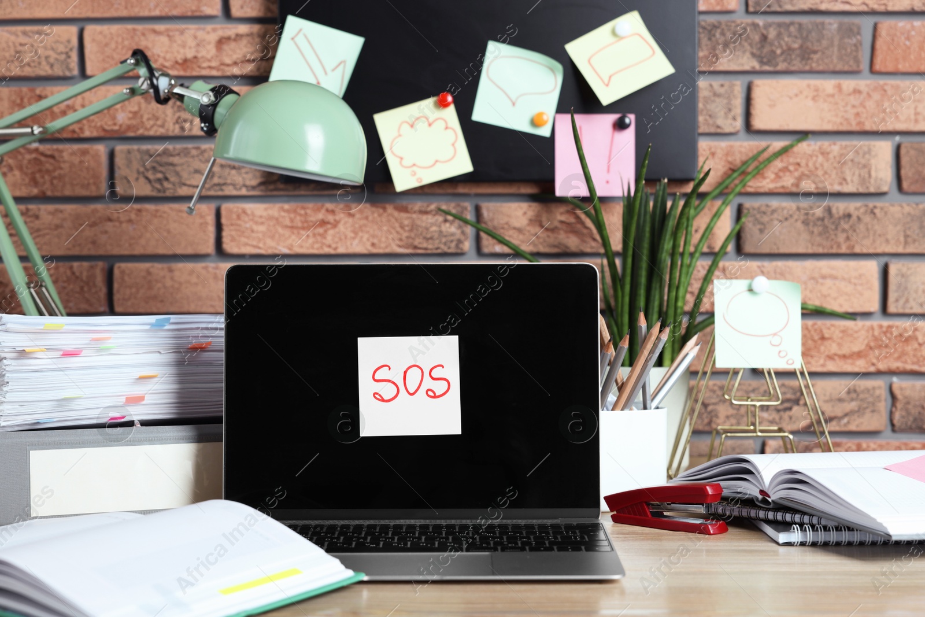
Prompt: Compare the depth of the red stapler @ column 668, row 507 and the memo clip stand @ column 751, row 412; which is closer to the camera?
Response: red stapler

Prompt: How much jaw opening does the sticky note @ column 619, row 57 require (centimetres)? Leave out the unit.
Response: 8.1

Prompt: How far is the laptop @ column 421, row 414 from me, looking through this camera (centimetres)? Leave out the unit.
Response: 67.3

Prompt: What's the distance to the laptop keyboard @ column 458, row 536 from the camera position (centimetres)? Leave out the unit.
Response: 61.2

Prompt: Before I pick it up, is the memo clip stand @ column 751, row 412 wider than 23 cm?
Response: No.

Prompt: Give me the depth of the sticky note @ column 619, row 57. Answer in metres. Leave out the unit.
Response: 0.881

